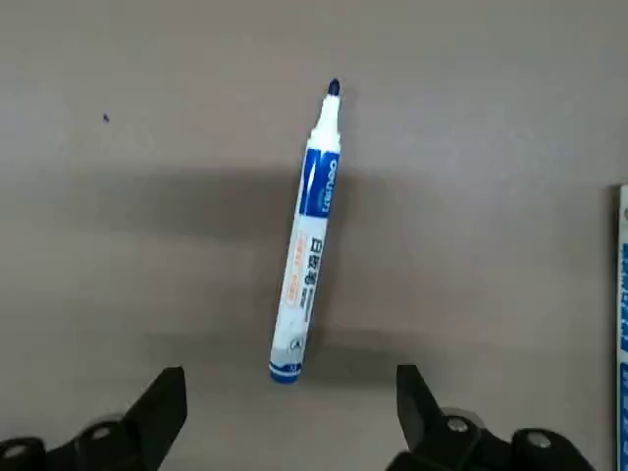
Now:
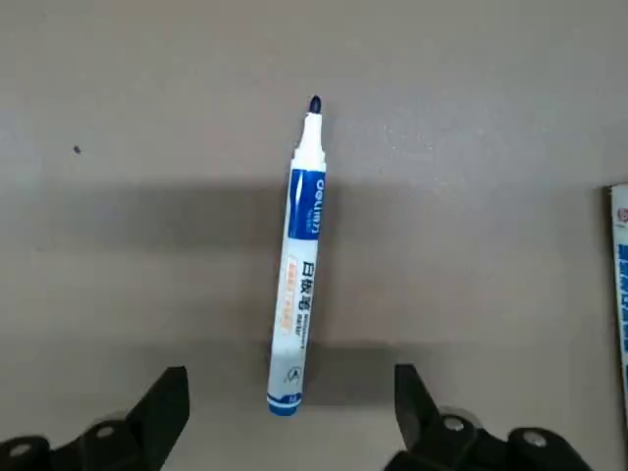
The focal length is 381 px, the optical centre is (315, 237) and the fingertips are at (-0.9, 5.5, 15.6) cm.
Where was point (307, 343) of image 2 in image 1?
[310, 317]
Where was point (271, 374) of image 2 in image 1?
[274, 343]
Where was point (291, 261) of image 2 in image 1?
[301, 236]
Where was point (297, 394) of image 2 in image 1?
[298, 364]
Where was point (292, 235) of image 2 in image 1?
[303, 212]
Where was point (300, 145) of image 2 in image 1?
[317, 126]
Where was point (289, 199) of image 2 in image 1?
[303, 178]
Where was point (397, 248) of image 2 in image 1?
[404, 237]
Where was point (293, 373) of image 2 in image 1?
[295, 343]
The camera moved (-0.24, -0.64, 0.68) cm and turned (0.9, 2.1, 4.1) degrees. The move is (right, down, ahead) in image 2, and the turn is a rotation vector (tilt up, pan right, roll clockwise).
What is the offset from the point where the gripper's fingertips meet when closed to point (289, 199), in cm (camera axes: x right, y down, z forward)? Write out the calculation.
Match in image 1: (303, 178)
Lens distortion: small
With the camera's turn undone = (303, 178) rotated by (-0.9, -2.1, -4.1) degrees = (285, 186)
Parallax in y = 186 - 199 = -13 px
Pixels from centre = 186 - 237 = -51 px
Depth = (focal length * move down - pixels from centre * move ahead) / parallax = (381 * (-0.64) - (-51) * 0.68) / (-13) = (-243.84 - (-34.68)) / (-13) = -209.16 / (-13) = 16.1 cm
Right of the camera = (x - centre x) * depth / focal length = (289 - 315) * 16.1 / 381 = -1.1 cm
Down from the camera = (y - centre y) * depth / focal length = (199 - 237) * 16.1 / 381 = -1.6 cm
Offset = (right, down, depth) - fingertips = (-1.1, -1.6, 16.1) - (-0.9, 5.5, 15.6) = (-0.2, -7.1, 0.5) cm
Would closing now pinch that exact spot? no
